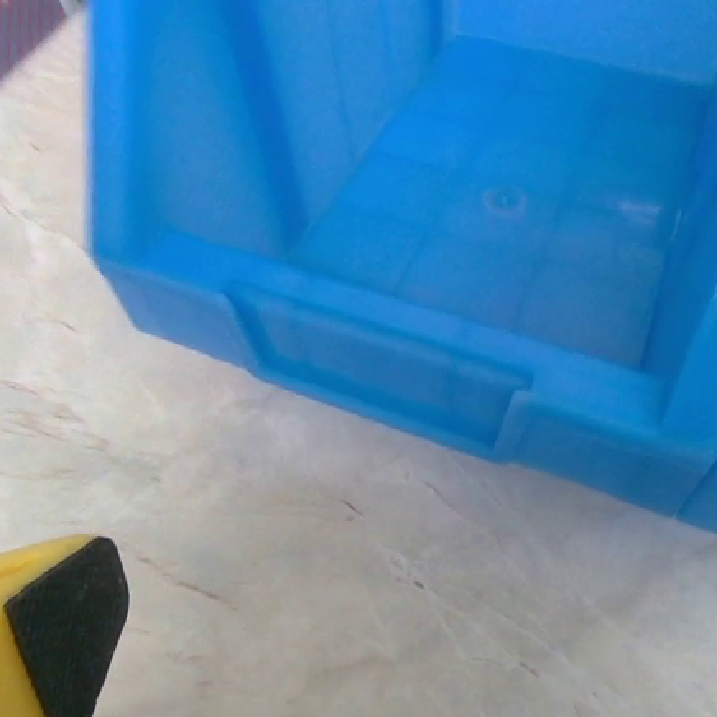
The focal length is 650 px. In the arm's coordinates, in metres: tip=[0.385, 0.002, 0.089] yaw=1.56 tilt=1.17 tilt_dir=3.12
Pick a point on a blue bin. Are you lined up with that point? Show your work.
Blue bin: at (395, 364)
Where the gripper would land, going straight down: (432, 684)
Error right in the image ~ -0.010 m
Error up in the image ~ 0.056 m
Image right, in the arm's axes = (cos(yaw), sin(yaw)) = (cos(1.56), sin(1.56)) = (0.011, 1.000)
Image up, in the arm's axes = (-sin(yaw), cos(yaw)) = (-1.000, 0.011)
Move = error right * image right + error up * image up = -0.010 * (0.011, 1.000) + 0.056 * (-1.000, 0.011) = (-0.056, -0.009) m
Goal = tip + move = (0.385, 0.002) + (-0.056, -0.009) = (0.329, -0.007) m
Length of the move = sqrt((-0.056)**2 + (-0.009)**2) = 0.057 m
Lined up (within 0.02 m)? 0.057 >= 0.02, so no
